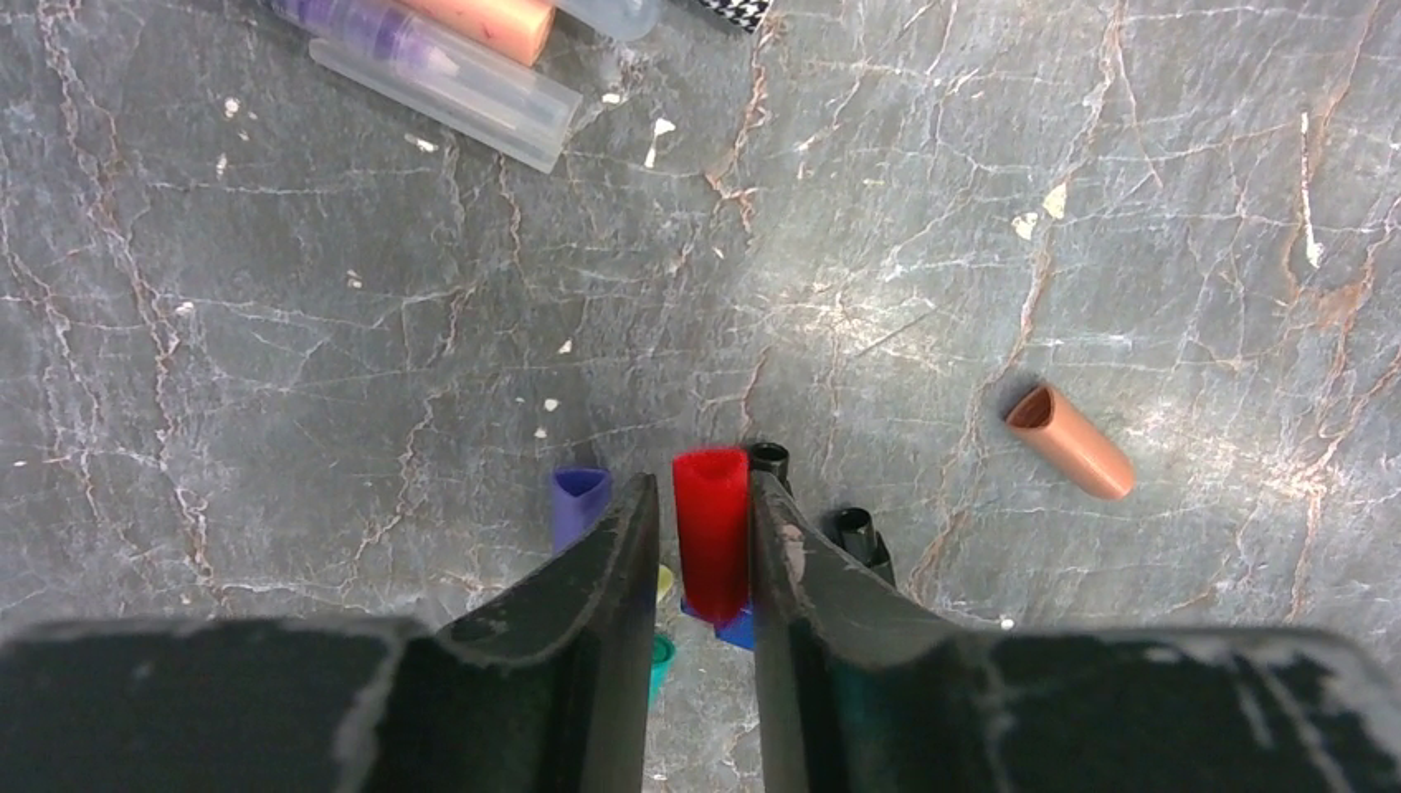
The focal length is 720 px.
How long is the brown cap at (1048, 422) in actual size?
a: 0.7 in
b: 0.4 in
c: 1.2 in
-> c
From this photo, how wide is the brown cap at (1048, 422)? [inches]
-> 0.5 in
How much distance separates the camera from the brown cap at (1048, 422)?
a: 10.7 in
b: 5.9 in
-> b
